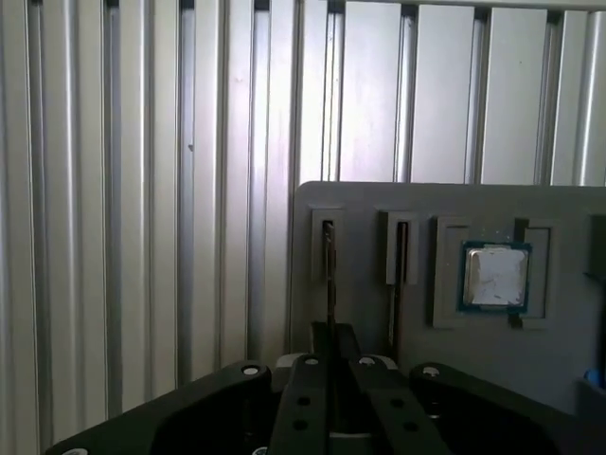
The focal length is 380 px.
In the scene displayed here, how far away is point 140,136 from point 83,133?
0.102 ft

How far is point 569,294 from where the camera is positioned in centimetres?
20.1

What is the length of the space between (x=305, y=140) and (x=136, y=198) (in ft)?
0.32

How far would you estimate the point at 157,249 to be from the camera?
0.21 metres

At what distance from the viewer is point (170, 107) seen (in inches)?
7.88

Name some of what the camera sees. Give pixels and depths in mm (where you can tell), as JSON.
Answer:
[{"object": "ram", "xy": [329, 269]}, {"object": "grey holder", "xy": [549, 351], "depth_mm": 204}]

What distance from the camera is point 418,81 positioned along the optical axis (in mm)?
200

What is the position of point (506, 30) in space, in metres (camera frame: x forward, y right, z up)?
(0.198, 0.108, 0.108)

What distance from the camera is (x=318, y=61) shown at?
199mm

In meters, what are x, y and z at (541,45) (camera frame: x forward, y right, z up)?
(0.199, 0.128, 0.100)

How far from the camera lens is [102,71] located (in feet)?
0.65

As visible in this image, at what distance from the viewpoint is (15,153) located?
0.20m

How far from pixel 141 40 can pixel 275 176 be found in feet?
0.33

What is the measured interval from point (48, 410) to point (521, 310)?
0.27 metres

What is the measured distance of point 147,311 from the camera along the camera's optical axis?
209 millimetres
